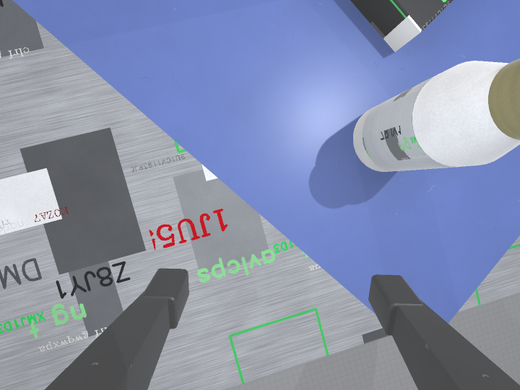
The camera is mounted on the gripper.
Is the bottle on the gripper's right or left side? Right.
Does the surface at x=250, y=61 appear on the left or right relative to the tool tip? Left.
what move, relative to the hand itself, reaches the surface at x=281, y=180 Right: 0.006m / up: 0.011m / forward: 0.108m.
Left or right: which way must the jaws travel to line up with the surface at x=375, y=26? Right.
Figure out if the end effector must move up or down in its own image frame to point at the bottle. Up.
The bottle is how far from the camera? 0.131m.
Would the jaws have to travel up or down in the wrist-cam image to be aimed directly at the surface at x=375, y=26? Up.
